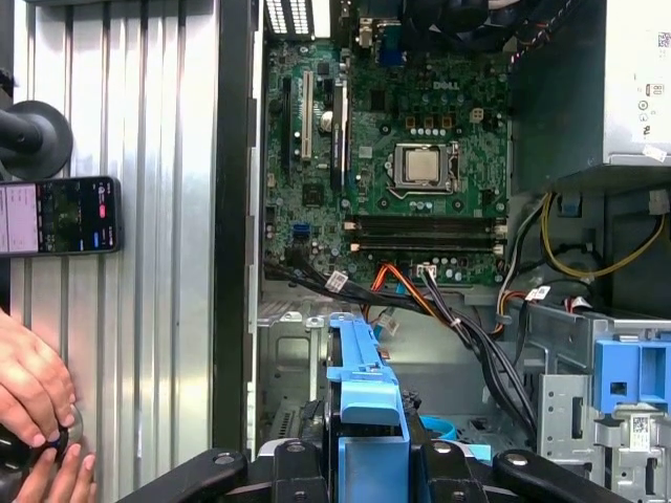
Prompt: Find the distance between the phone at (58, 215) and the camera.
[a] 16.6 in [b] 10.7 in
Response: [a] 16.6 in

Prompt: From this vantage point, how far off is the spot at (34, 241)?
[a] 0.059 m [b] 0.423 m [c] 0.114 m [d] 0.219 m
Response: [b] 0.423 m

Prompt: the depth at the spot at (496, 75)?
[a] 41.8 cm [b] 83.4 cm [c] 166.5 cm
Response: [a] 41.8 cm

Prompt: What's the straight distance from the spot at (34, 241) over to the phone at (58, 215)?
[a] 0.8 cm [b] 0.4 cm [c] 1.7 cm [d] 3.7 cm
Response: [d] 3.7 cm

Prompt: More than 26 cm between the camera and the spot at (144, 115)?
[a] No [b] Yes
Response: [b] Yes

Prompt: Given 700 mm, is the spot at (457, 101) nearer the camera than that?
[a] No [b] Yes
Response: [b] Yes

